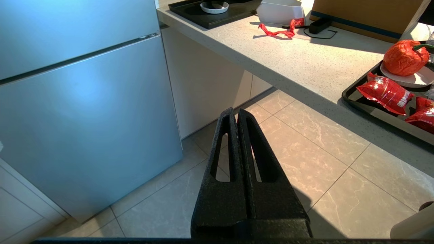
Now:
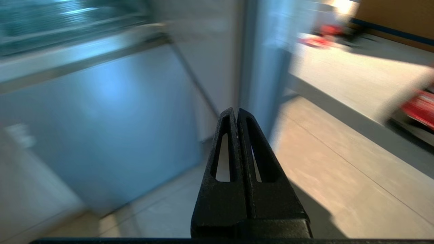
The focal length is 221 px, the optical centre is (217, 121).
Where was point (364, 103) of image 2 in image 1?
[327, 88]
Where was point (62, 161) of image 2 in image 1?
[36, 166]
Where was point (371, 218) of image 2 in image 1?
[347, 200]
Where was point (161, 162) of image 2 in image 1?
[142, 161]
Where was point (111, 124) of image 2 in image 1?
[87, 125]
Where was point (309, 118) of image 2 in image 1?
[286, 110]
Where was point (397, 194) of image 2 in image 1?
[368, 176]
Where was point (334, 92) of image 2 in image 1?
[301, 79]
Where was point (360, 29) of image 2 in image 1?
[320, 21]
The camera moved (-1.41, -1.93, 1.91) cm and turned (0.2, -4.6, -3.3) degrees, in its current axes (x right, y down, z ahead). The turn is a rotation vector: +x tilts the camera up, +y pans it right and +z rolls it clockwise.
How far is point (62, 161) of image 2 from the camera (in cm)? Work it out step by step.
In image 1: (36, 166)
Lens distortion: small
Without the rotation = (36, 166) rotated by (-0.2, 4.6, 3.3) degrees = (62, 155)
Shift in y = 155 - 161 = -6 px, too small to triangulate
Depth by eye: about 81.7 cm
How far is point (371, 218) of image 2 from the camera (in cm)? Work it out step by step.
In image 1: (347, 200)
Lens distortion: small
Without the rotation = (347, 200) rotated by (-0.2, 4.6, 3.3) degrees = (367, 213)
Shift in y = 213 - 218 = -5 px, too small to triangulate
Depth by eye: about 115.4 cm
